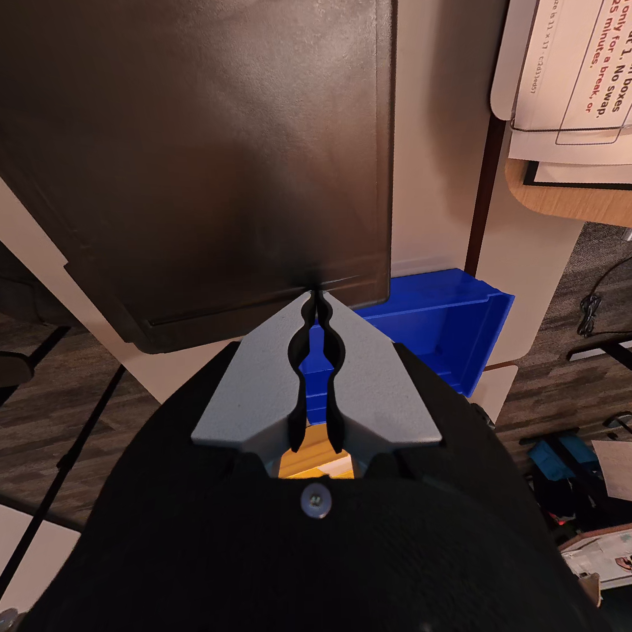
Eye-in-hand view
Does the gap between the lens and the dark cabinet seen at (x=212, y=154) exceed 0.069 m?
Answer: Yes.
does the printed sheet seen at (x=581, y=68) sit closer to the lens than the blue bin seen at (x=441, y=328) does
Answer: Yes.
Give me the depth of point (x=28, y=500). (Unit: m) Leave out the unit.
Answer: 2.087
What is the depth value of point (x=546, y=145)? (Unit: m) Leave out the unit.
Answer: 0.210
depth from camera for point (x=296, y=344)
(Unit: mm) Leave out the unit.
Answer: 99
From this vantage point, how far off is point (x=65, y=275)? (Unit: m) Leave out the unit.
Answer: 0.340
